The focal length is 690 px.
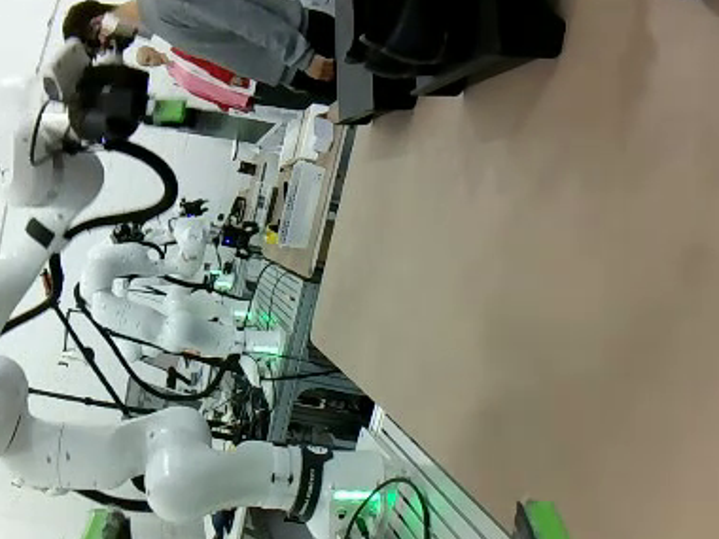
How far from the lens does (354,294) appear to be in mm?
1065

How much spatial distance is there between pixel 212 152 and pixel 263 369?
277.2 cm

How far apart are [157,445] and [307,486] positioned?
0.823 feet

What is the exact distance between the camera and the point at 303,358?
2.187 metres

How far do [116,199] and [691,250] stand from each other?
4.502m

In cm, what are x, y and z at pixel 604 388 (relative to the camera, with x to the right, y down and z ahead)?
(16.8, 7.8, 44.3)

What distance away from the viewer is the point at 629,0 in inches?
19.81

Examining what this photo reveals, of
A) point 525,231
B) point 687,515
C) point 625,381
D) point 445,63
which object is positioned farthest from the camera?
point 445,63

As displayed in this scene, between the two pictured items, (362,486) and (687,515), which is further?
(362,486)

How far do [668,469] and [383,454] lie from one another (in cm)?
80.4

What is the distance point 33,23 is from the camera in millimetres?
4183

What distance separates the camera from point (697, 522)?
0.328 metres

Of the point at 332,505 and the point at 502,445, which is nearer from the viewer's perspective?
the point at 502,445

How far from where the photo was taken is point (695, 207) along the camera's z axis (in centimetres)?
39.5

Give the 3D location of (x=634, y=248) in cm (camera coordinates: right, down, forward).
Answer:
(19.0, -1.7, 44.8)

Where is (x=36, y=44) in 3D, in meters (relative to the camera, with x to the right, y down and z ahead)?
(-2.178, -1.603, 4.204)

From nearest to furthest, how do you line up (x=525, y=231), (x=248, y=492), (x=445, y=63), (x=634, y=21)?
(x=634, y=21) → (x=525, y=231) → (x=445, y=63) → (x=248, y=492)

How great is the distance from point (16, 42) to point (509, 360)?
465.0 cm

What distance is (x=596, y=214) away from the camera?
1.637 ft

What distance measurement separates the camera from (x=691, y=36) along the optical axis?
1.386 feet

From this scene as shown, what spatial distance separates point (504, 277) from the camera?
2.037 feet

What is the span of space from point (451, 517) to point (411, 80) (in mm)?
609

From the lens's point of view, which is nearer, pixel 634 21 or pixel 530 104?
pixel 634 21
